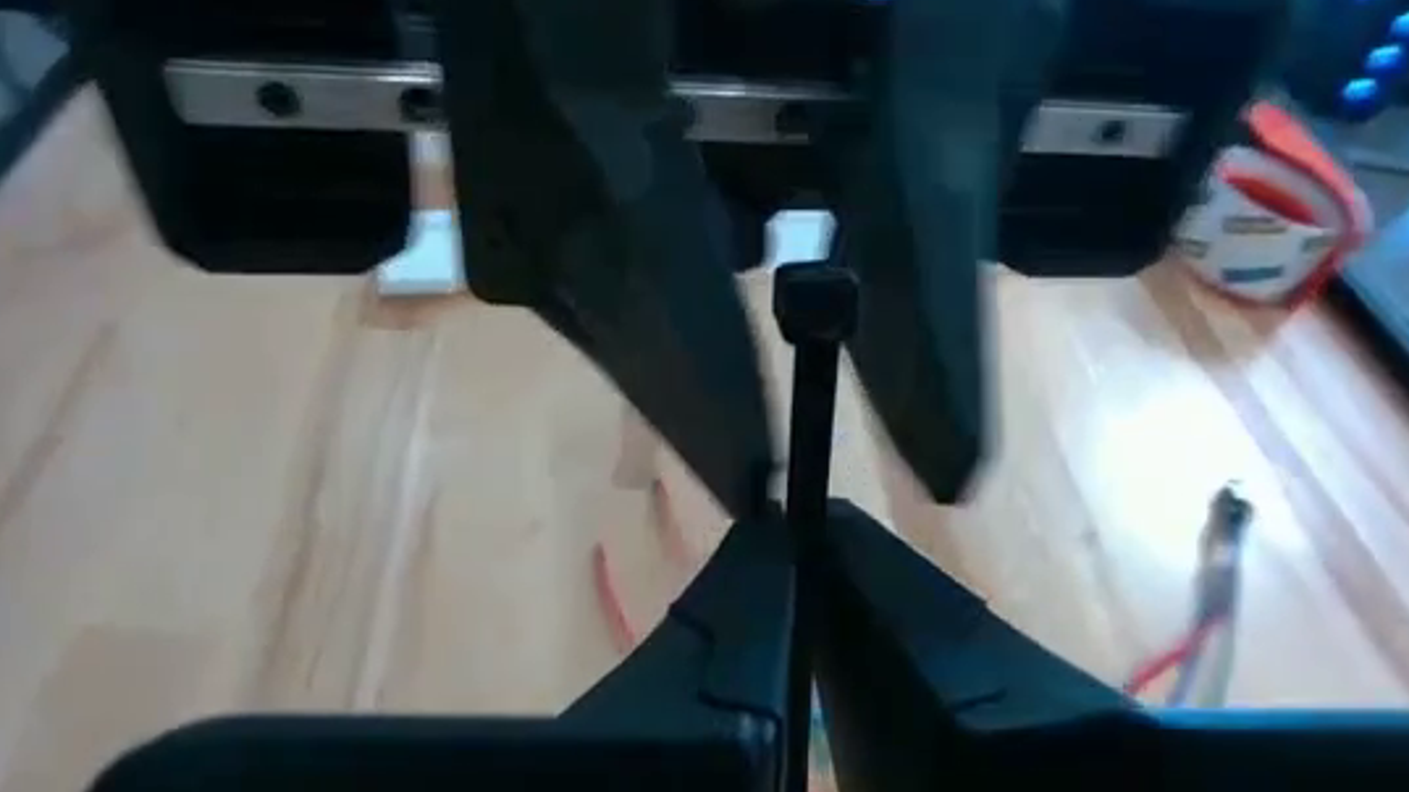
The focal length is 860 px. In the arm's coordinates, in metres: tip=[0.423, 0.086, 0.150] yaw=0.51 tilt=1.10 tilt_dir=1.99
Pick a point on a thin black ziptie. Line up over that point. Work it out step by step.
Thin black ziptie: pixel (806, 381)
Where the gripper would land: below the image
Gap right in the image ≈ -0.008 m
Gap up in the image ≈ 0.009 m
Image right, in the arm's axes = (cos(yaw), sin(yaw)) = (cos(0.51), sin(0.51)) = (0.873, 0.488)
Image up, in the arm's axes = (-sin(yaw), cos(yaw)) = (-0.488, 0.873)
Move = gap right · image right + gap up · image up = -0.008 · (0.873, 0.488) + 0.009 · (-0.488, 0.873) = (-0.011, 0.004) m
New position = tip + move = (0.423, 0.086) + (-0.011, 0.004) = (0.412, 0.090) m
Distance to move = √((-0.011)² + 0.004²) = 0.012 m
Lined up before moving (within 0.02 m)? 0.012 < 0.02, so yes
